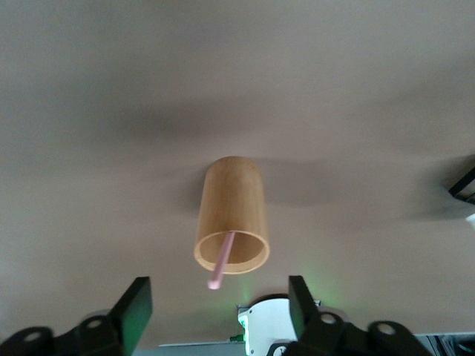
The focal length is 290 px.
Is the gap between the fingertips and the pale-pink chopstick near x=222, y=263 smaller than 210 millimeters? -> Yes
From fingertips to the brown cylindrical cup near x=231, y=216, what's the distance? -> About 140 millimeters
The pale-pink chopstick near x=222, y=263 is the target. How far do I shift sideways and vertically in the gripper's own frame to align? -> Left 3 millimeters and down 23 millimeters
